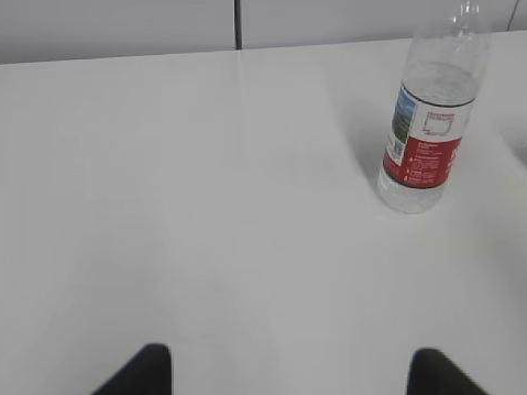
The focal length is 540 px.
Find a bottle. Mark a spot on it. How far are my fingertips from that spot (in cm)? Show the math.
Where the fingertips would meet: pixel (295, 370), depth ≈ 12.0 cm
Bottle: pixel (447, 56), depth ≈ 40.2 cm
Forward = object depth - fingertip depth = 40.2 - 12.0 = 28.2 cm
Right of the fingertips ≈ 11.7 cm
Down from the fingertips ≈ -15.9 cm
Straight-line distance = √(forward² + right² + down²) = √(28.2² + 11.7² + (-15.9)²) = 34.4 cm
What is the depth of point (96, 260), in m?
0.452
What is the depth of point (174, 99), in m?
0.624
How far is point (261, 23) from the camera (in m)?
0.704
